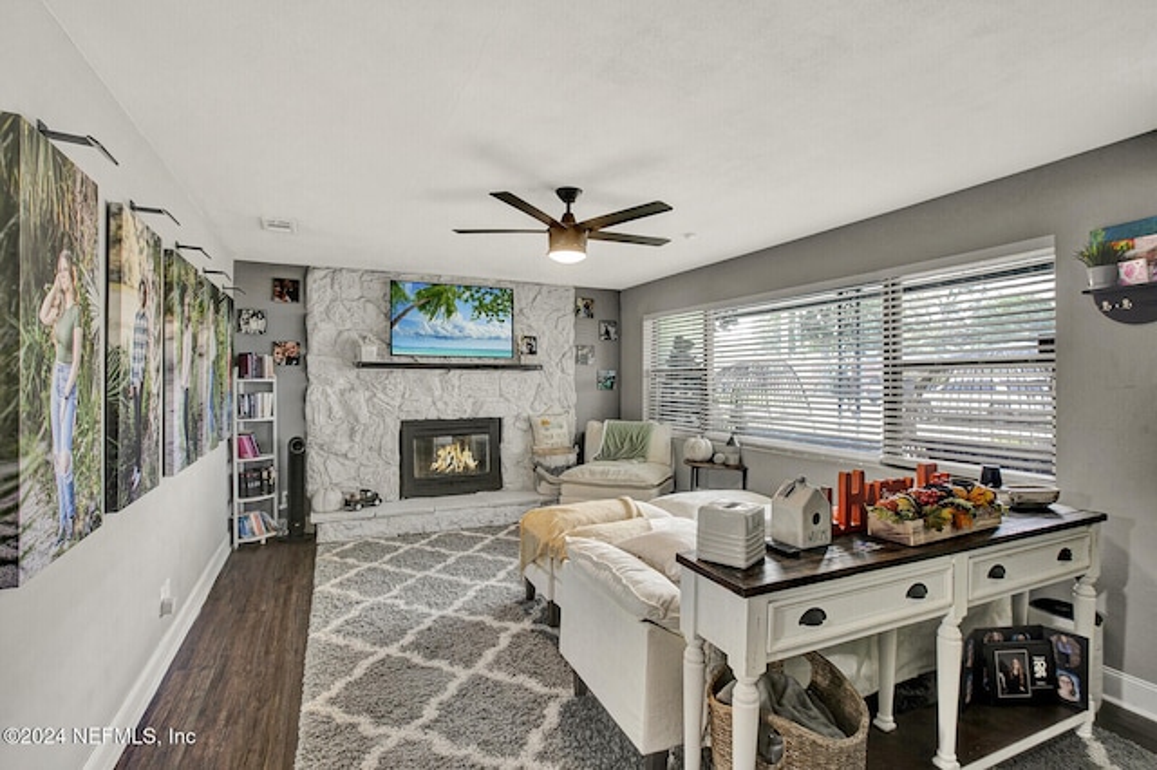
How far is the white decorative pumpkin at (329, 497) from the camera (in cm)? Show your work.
Edges: (310, 499), (343, 499)
Actual span ≈ 28.5 cm
Apparent span = 343 − 310 = 33 px
Focal length ≈ 590 px
Depth = focal length × actual span ÷ apparent span = 590 × 28.5 ÷ 33 = 509.5 cm
